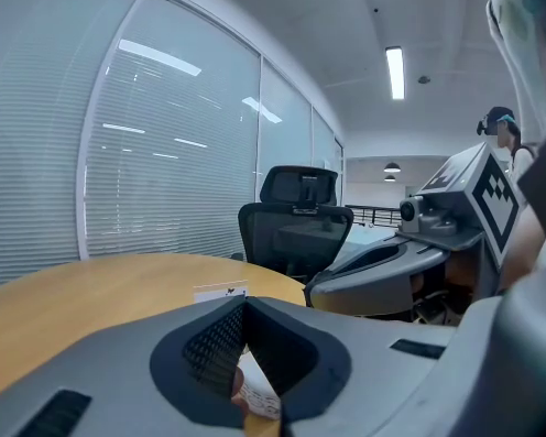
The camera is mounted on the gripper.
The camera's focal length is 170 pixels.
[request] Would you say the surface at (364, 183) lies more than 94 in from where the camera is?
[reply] yes
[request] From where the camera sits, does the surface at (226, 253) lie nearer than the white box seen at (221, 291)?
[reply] no
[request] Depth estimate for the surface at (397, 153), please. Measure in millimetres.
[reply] 3250 mm
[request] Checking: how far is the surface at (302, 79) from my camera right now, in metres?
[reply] 1.861 m
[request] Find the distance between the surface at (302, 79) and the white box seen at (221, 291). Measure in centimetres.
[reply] 262.2 cm
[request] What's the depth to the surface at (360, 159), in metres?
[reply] 3.787 m
